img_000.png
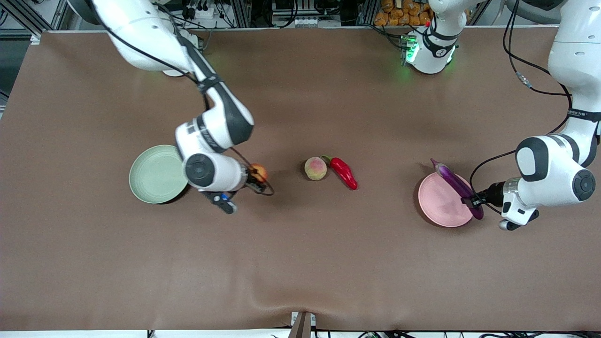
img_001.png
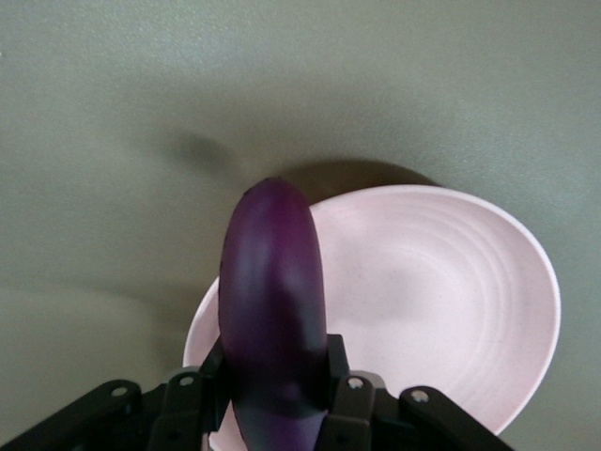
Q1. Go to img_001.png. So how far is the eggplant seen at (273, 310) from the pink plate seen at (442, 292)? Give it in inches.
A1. Approx. 4.9 in

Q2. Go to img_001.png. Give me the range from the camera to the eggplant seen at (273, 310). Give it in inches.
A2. Approx. 4.5 in

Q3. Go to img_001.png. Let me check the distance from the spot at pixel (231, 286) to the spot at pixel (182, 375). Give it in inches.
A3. Approx. 1.3 in

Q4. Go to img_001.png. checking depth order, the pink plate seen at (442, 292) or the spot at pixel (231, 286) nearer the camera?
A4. The spot at pixel (231, 286)

